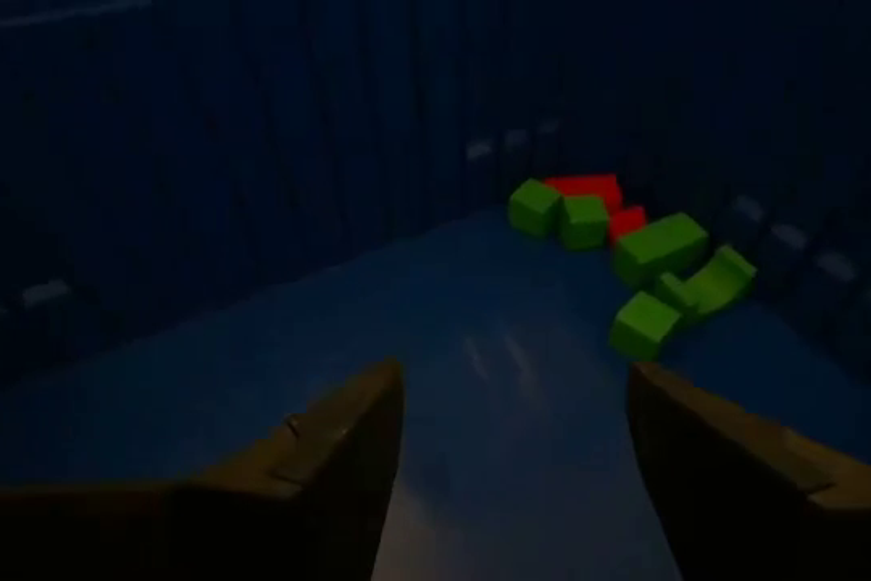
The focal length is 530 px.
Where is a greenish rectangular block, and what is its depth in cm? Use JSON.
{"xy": [584, 215], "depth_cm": 39.0}
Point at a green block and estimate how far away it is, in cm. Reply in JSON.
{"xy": [534, 200], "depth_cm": 39.9}
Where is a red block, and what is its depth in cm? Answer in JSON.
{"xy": [628, 220], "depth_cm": 40.3}
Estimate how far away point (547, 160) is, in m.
0.430
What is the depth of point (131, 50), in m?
0.238
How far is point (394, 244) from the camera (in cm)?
40.5
